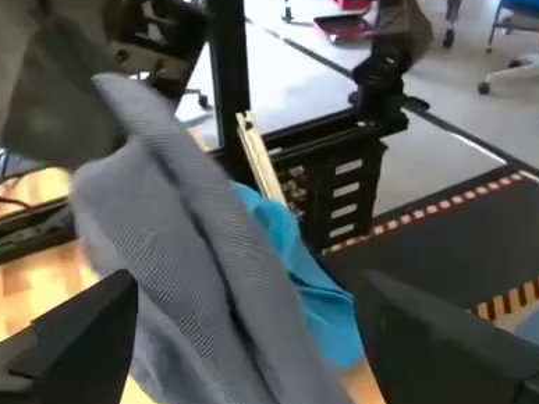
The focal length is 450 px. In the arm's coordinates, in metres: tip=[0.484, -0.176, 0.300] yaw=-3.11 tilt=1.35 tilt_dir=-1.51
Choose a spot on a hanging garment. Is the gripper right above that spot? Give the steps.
Hanging garment: pixel (202, 304)
Where the gripper would land: (248, 294)
Offset right in the picture ≈ -0.012 m
Offset up in the picture ≈ -0.002 m
Picture right, in the arm's axes = (cos(yaw), sin(yaw)) = (cos(-3.11), sin(-3.11)) = (-1.000, -0.032)
Picture up, in the arm's axes = (-sin(yaw), cos(yaw)) = (0.032, -1.000)
Move = offset right * picture right + offset up * picture up = -0.012 * (-1.000, -0.032) + (-0.002) * (0.032, -1.000) = (0.012, 0.002) m
New position = tip + move = (0.484, -0.176) + (0.012, 0.002) = (0.496, -0.174) m
Distance to move = sqrt(0.012^2 + 0.002^2) = 0.012 m
Lined up (within 0.02 m)? 0.012 < 0.02, so yes
